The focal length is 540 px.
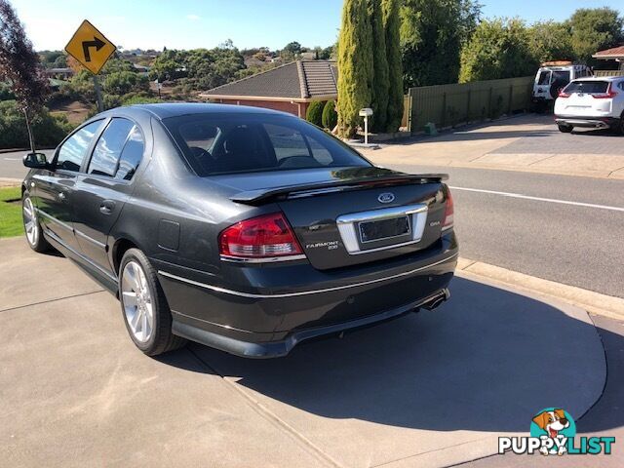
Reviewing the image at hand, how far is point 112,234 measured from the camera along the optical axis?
12.3 ft

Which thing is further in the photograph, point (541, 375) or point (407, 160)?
point (407, 160)

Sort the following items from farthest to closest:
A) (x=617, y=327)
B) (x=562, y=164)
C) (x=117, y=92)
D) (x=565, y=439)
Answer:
(x=117, y=92)
(x=562, y=164)
(x=617, y=327)
(x=565, y=439)

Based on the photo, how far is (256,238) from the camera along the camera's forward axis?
111 inches

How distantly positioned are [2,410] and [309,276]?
190cm

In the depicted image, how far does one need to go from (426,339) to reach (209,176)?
74.0 inches

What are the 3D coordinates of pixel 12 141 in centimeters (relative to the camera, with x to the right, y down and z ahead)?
(-2169, -667, 3906)

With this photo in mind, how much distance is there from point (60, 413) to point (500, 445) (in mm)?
2358

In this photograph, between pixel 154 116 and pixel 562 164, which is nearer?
pixel 154 116

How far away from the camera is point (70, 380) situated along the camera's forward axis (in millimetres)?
3342

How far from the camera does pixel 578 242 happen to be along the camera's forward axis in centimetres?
626

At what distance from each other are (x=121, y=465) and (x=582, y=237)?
5.77 m

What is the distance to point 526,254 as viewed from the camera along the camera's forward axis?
19.2ft

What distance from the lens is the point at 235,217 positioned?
2857 mm

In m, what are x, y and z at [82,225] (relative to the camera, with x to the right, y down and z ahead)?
(-1.82, -0.07, 4.29)

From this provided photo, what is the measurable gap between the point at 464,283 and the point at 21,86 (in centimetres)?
1696

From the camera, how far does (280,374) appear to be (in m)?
3.42

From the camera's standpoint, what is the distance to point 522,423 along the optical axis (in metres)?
2.85

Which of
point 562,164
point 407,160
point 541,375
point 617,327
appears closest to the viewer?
point 541,375

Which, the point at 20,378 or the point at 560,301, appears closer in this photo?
the point at 20,378

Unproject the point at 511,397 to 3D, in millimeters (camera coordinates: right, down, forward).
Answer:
(1142, 936, 3094)

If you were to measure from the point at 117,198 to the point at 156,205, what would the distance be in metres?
0.56

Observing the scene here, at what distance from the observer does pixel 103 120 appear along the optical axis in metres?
4.48
